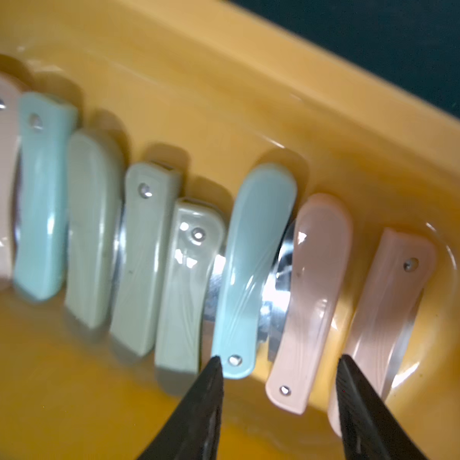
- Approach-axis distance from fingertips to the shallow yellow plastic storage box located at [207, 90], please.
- 1.8 in
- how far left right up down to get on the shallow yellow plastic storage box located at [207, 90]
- 1.0 in to the left / 3.4 in up
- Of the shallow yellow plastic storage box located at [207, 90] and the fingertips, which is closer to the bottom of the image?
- the fingertips
